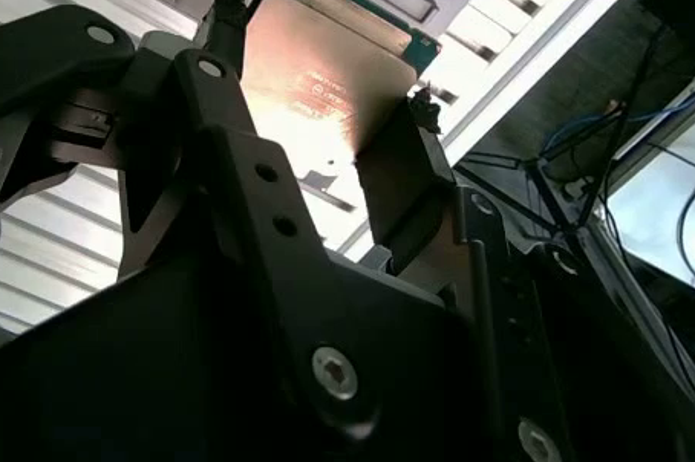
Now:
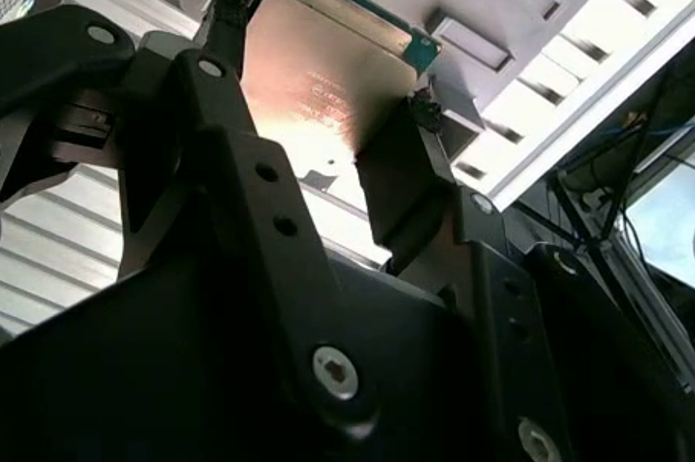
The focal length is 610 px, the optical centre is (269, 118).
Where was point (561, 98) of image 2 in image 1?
[494, 55]
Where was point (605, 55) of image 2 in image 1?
[538, 8]
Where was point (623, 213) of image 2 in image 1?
[604, 201]
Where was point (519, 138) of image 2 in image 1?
[454, 99]
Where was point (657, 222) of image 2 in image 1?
[639, 211]
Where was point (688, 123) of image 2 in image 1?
[666, 108]
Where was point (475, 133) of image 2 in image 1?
hidden
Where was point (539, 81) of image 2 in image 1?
[472, 37]
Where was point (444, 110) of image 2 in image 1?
hidden
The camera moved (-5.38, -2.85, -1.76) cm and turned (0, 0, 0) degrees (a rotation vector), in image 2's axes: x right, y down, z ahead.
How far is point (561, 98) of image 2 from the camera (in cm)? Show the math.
Same point in image 1: (494, 55)
Lens distortion: small
With the camera's turn undone = (494, 55) rotated by (0, 0, 0) degrees = (494, 55)
Shift in x = 494 - 561 = -67 px
Pixels from centre = 494 - 269 = 225 px
Depth = (focal length × move right - pixels from centre × move ahead) / shift = (610 × (-5.38) - 225 × (-1.76)) / (-67) = (-3281.8 - (-396)) / (-67) = -2885.8 / (-67) = 43.1 cm
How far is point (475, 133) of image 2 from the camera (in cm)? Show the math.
Same point in image 1: hidden, so can't triangulate
Depth by eye ≈ 38.5 cm
